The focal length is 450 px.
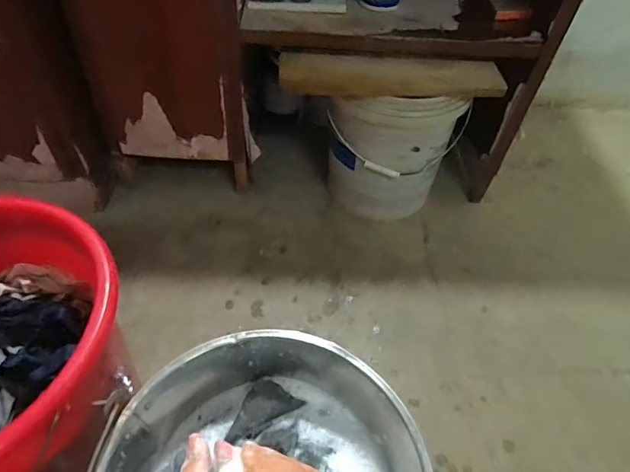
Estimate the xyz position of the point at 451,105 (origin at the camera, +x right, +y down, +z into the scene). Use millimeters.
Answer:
(244, -234, 815)

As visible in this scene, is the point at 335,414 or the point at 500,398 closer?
the point at 335,414

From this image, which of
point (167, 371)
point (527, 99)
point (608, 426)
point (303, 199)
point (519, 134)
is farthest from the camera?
point (303, 199)

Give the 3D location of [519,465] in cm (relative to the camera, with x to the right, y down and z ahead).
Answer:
(32.9, 37.1, 73.5)

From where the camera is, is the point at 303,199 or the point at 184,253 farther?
the point at 303,199

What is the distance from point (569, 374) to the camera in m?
0.845

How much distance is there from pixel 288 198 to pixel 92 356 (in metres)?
0.688

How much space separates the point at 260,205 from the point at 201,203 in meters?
0.139

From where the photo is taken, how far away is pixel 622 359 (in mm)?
863

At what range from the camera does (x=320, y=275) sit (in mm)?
950

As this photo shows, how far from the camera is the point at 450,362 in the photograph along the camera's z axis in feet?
2.747

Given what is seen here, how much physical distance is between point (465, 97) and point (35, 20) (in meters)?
0.737

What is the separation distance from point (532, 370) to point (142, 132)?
2.889 feet

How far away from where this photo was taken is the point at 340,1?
0.869m

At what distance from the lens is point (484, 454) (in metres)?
0.739

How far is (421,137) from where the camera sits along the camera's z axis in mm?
857

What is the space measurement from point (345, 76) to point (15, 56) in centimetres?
56.5

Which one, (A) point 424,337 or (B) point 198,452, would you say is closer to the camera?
(B) point 198,452

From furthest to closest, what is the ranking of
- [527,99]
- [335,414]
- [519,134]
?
1. [519,134]
2. [527,99]
3. [335,414]

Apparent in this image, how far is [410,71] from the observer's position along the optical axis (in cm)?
79.4

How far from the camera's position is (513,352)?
866mm

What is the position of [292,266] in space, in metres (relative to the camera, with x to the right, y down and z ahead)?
(-0.047, 0.065, 0.962)

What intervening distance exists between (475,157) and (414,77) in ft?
1.011
